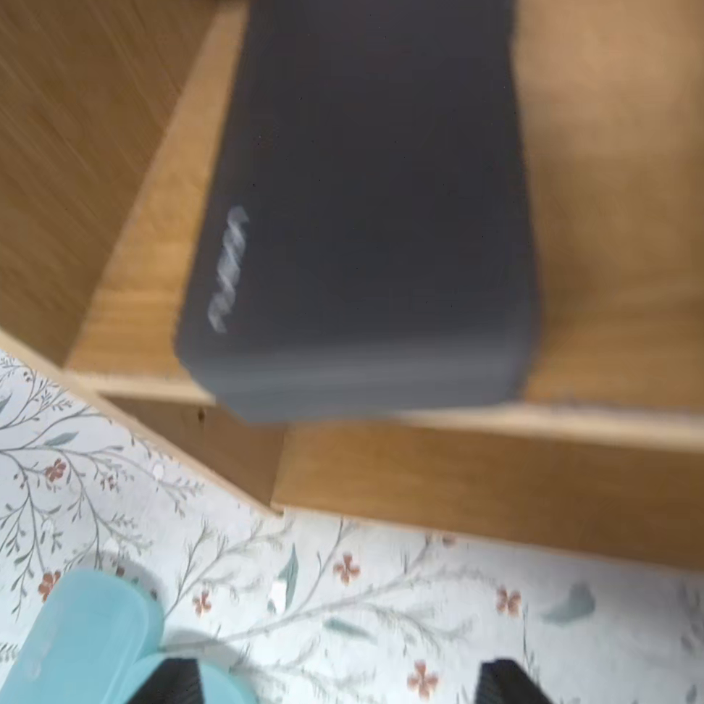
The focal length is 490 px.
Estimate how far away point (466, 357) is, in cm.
8.4
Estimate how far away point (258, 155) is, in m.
0.111
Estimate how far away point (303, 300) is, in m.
0.093
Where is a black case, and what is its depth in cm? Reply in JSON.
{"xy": [359, 305], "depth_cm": 9.0}
